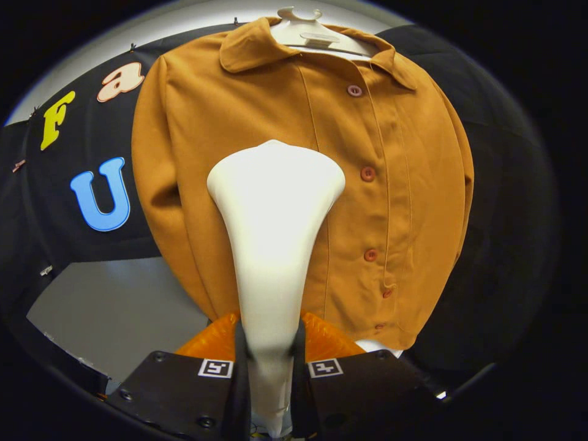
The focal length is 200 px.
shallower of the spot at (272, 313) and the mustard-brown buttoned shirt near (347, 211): The spot at (272, 313).
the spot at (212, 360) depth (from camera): 0.059 m.
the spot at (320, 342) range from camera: 0.088 m.
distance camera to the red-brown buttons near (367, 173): 0.188 m.
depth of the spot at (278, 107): 0.153 m.
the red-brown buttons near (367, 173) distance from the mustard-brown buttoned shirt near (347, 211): 0.048 m.
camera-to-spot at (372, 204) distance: 0.198 m.
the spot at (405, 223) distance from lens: 0.211 m.
